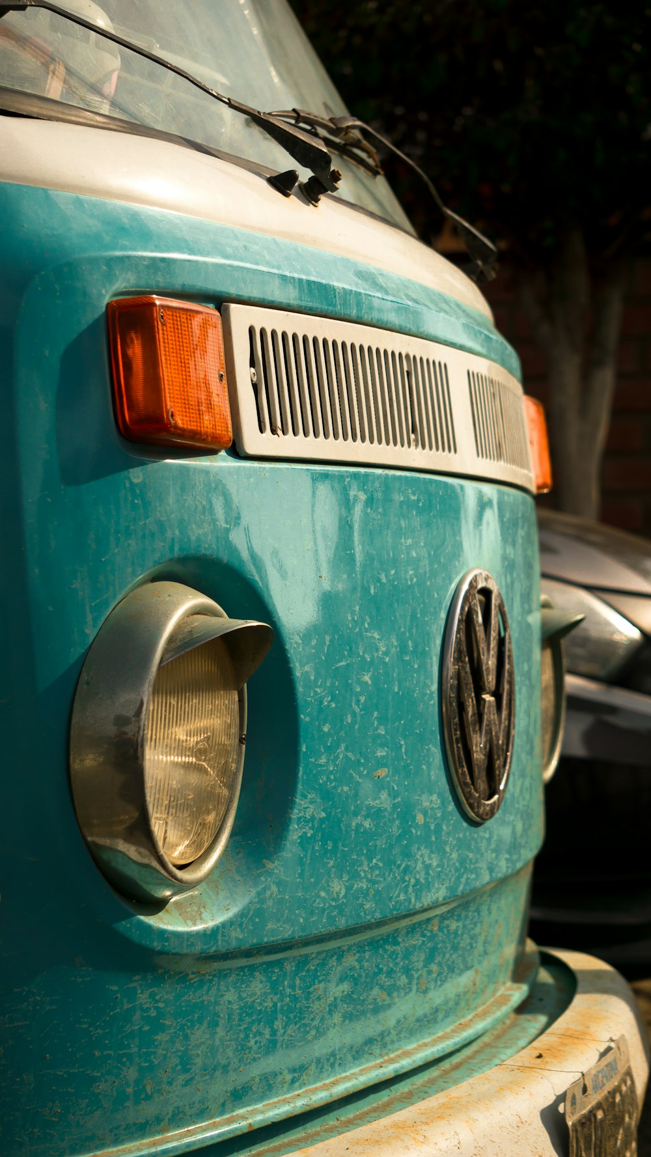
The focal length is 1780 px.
Compute the depth of the headlight lens near x=161, y=737 in camera coordinates.
Depth: 1.16 m.
Under 2 m from the camera, pixel x=230, y=993?
Yep
Does the white ventilation grille near x=370, y=398 sit beyond the 2 m mark from the camera?
Nope
Please report the distance between the lens and the chrome vw badge.
About 1.44 m.
what is distance between the amber indicator lens near x=169, y=373 and the headlight lens near x=161, y=737
About 0.24 m.
Camera distance of the amber indicator lens near x=169, y=373?
1.18 m or so.
How far off is pixel x=236, y=252 from whoever took this picture?
1.25 m.
